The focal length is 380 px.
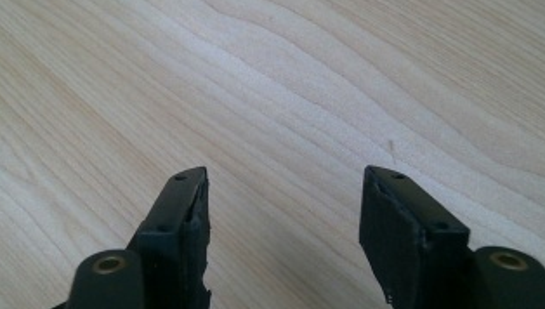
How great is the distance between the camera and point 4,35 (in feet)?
0.545

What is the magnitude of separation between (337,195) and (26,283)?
12.2 centimetres

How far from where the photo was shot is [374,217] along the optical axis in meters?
0.091

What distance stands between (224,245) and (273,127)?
51 millimetres

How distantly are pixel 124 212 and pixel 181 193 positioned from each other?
70 millimetres

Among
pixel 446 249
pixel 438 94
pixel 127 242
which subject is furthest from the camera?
pixel 438 94

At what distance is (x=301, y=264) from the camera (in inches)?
5.44

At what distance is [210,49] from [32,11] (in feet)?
0.283

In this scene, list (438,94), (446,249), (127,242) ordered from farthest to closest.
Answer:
(438,94)
(127,242)
(446,249)

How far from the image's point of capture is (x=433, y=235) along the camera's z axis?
6.9cm

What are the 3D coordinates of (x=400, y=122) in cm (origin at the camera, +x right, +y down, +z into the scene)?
(5.1, -1.3, 15.6)

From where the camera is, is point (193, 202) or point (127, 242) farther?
point (127, 242)

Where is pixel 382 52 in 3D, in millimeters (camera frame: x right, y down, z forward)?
(47, -43, 165)

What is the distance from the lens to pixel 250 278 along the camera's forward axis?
13.6cm

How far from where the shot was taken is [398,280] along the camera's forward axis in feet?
0.259

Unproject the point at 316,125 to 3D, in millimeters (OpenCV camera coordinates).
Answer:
(18, -11, 155)

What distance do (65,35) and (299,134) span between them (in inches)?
4.49

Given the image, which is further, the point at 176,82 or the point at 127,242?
the point at 176,82

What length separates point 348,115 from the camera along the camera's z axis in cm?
15.7

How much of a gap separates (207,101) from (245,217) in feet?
0.168

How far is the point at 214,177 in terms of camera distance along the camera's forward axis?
14.8cm

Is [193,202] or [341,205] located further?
[341,205]

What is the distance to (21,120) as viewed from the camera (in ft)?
0.504
